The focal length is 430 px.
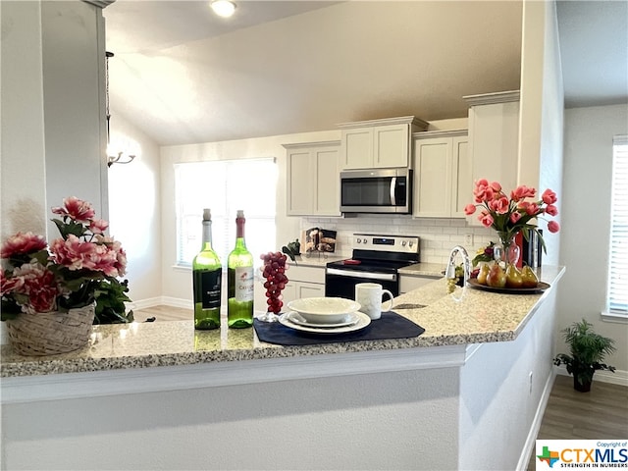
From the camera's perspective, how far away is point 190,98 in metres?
5.10

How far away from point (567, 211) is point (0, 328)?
428 centimetres

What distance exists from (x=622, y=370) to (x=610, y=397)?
450mm

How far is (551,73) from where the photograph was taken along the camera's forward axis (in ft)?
9.10

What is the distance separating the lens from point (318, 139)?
5156mm

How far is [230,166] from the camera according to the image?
596 centimetres

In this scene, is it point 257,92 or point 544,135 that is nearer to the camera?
point 544,135

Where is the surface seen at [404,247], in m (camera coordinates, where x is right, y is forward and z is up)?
(0.99, 4.62, -0.13)

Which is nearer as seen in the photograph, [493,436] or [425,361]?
[425,361]

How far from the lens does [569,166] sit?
3906 millimetres

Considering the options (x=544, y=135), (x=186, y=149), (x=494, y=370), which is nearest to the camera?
(x=494, y=370)

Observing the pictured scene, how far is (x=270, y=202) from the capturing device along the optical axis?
225 inches

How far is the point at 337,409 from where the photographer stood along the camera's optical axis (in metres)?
1.25

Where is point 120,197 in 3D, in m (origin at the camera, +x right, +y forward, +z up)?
(-2.70, 5.93, 0.53)

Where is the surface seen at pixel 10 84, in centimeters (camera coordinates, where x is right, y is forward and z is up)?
(-77, 107, 38)

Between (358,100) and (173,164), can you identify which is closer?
(358,100)

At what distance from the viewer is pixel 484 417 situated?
5.17 feet

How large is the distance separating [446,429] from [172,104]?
512 cm

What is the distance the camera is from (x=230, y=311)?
4.09 ft

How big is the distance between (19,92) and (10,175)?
0.70ft

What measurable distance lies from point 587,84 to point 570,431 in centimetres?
267

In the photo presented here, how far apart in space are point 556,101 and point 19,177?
3419 millimetres

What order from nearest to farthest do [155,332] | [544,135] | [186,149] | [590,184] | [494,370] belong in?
[155,332], [494,370], [544,135], [590,184], [186,149]
